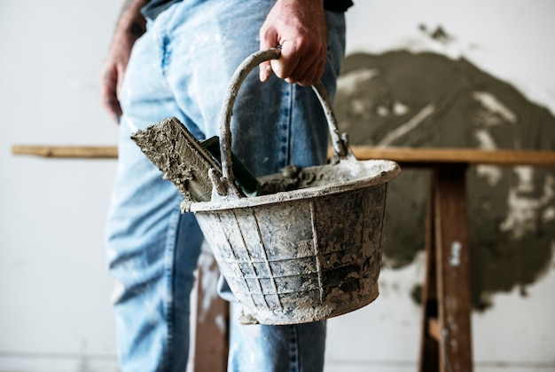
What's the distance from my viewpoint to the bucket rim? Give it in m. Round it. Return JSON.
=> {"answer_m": 1.2}
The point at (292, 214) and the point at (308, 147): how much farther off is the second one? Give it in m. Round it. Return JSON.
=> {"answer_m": 0.3}
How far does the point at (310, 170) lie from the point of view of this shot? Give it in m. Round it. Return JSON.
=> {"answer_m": 1.5}
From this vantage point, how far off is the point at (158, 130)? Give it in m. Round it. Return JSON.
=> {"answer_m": 1.3}
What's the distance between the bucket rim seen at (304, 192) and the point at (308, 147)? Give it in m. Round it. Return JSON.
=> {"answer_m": 0.3}
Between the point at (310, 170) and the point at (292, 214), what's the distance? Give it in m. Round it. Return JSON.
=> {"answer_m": 0.3}
